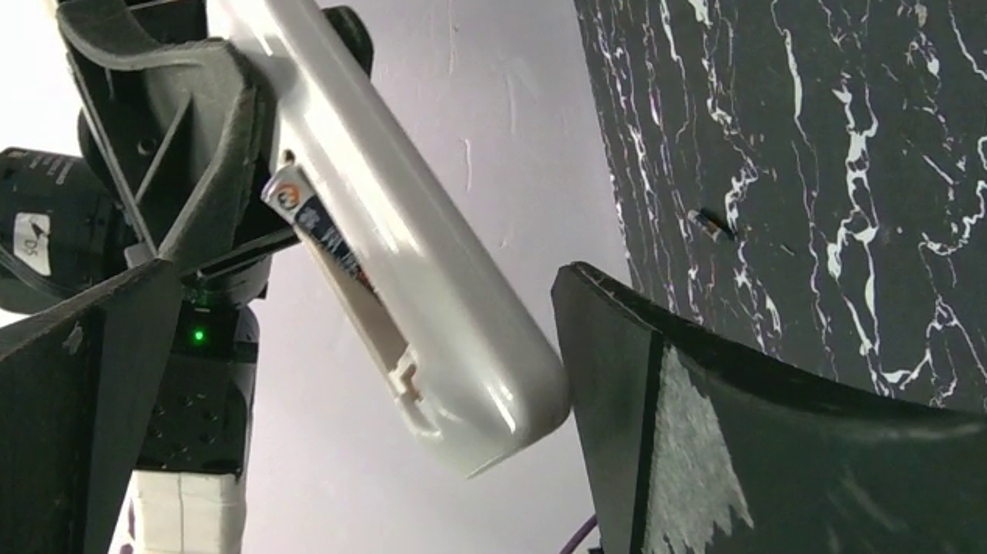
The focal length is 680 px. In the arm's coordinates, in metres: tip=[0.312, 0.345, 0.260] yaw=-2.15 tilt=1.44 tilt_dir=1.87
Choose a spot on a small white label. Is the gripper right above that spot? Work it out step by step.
Small white label: pixel (31, 223)
Spot straight below the gripper: (362, 275)
Offset right in the image ≈ -0.012 m
Offset up in the image ≈ -0.125 m, ignoring height (the point only appears above the landing spot because of the viewpoint)
Image right, in the arm's axes = (cos(yaw), sin(yaw)) = (cos(-2.15), sin(-2.15)) = (-0.547, -0.837)
Image up, in the arm's axes = (-sin(yaw), cos(yaw)) = (0.837, -0.547)
Move = offset right × image right + offset up × image up = -0.012 × (-0.547, -0.837) + (-0.125) × (0.837, -0.547) = (-0.098, 0.078) m
Target = tip + move = (0.312, 0.345) + (-0.098, 0.078) = (0.214, 0.423) m
Distance to move = √((-0.098)² + 0.078²) = 0.125 m
Lined up (within 0.02 m)? 0.125 ≥ 0.02, so no
